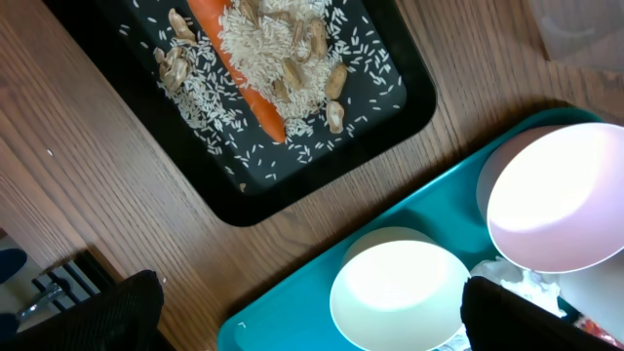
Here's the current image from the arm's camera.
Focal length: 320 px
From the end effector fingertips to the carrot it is 17.3 centimeters.
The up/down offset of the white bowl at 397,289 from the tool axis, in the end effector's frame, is 16.2 centimeters down.
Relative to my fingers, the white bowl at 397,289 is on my right.
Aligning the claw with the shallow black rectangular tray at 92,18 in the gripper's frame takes 16.4 centimeters left and 7.5 centimeters up.
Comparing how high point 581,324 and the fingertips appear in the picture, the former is lower.
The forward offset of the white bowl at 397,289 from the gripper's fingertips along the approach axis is 15.8 centimeters.
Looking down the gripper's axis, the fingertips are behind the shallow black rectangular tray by 18.9 centimeters.
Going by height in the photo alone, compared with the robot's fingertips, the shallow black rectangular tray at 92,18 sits higher.
